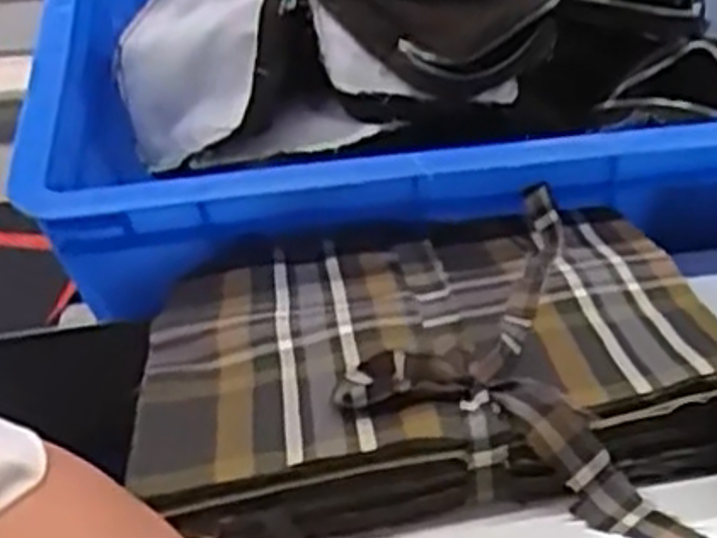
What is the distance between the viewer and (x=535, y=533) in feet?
1.270

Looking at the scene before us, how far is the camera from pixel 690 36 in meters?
0.623

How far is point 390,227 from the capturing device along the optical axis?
0.589m

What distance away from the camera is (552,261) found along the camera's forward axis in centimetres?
51.0

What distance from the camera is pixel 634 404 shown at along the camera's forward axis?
395 mm

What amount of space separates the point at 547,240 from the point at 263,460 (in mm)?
225

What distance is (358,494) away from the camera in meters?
0.399

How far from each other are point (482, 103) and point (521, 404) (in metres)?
0.274

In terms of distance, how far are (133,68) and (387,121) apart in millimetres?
177

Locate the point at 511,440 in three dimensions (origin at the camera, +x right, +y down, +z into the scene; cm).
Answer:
(5.9, 6.6, 39.4)

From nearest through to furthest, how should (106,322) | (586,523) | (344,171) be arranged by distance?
(586,523), (344,171), (106,322)

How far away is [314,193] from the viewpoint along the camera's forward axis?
58.3cm

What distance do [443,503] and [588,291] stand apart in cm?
13.8

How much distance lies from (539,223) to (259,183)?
0.494 feet

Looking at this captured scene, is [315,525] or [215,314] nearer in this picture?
[315,525]

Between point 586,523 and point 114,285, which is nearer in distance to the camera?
point 586,523

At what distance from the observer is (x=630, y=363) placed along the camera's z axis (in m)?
0.426

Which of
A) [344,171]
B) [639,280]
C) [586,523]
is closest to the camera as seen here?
[586,523]

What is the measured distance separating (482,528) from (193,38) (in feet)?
1.290

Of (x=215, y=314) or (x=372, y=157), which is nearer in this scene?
(x=215, y=314)

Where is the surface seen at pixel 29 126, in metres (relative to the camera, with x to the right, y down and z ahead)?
(-0.168, -0.074, 0.616)

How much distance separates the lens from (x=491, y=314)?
0.475 meters

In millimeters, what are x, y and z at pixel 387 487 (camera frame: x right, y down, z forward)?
(12, 84, 399)
